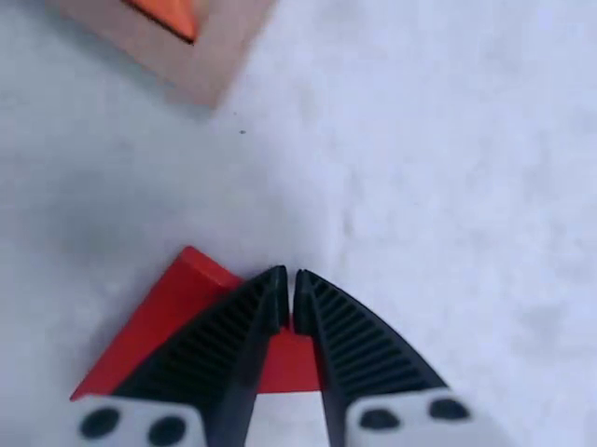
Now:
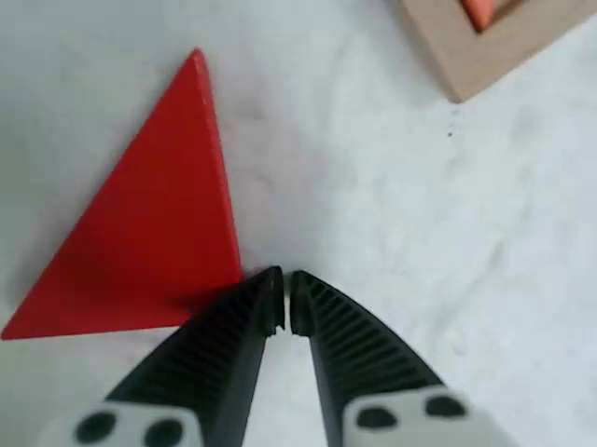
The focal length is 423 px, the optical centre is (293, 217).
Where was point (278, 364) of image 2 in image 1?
hidden
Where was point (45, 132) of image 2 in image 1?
out of view
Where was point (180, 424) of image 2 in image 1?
on the gripper
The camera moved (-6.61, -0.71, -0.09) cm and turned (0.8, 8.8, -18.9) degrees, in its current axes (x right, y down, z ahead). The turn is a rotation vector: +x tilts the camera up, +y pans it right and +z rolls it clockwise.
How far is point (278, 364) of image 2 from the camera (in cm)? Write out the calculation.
In image 1: hidden, so can't triangulate
Depth by eye ≈ 14.5 cm
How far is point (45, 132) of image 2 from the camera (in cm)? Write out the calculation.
In image 1: out of view, so can't triangulate
Depth by eye ≈ 12.2 cm
